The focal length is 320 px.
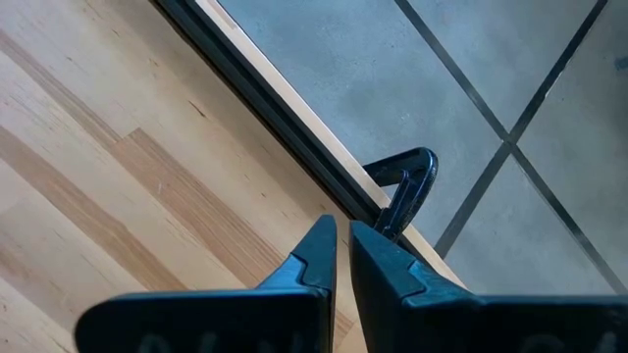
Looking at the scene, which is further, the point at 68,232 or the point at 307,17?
the point at 307,17

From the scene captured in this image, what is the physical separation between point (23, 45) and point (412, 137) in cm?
137.7

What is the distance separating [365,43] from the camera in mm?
1413

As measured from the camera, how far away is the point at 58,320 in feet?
0.623

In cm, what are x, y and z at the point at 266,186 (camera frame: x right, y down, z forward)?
(-4.2, 0.7, 25.4)

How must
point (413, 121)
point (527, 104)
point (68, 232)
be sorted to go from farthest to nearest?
1. point (527, 104)
2. point (413, 121)
3. point (68, 232)

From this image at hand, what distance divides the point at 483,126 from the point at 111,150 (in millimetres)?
1749

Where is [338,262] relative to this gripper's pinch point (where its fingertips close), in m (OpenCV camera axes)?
(0.006, 0.053, 0.160)

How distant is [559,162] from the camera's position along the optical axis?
186.1 cm

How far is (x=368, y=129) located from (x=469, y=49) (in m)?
0.844

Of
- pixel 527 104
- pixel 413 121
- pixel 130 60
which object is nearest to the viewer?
pixel 130 60

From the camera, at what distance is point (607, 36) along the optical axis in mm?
2337

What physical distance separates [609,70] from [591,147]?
0.718 meters

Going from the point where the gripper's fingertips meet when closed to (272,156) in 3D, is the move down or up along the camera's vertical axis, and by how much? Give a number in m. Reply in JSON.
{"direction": "up", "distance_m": 0.036}

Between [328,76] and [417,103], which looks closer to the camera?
[328,76]

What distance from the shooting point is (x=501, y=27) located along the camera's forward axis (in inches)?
72.63

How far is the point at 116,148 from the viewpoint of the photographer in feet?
0.711

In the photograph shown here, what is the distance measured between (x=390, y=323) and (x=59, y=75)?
256 millimetres

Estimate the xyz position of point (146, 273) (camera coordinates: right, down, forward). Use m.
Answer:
(-0.115, 0.064, 0.212)

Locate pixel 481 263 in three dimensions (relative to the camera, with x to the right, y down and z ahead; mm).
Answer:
(760, 401, 1487)

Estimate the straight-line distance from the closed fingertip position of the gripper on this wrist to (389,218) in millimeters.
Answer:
163

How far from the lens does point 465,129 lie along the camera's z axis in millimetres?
1581

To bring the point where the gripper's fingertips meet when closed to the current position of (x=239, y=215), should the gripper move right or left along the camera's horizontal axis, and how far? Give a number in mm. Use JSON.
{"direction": "left", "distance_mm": 70}

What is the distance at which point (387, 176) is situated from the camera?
30.6cm

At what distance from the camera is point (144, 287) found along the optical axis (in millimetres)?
210

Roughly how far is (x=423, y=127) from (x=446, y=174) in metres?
0.241

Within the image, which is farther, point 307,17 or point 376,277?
point 307,17
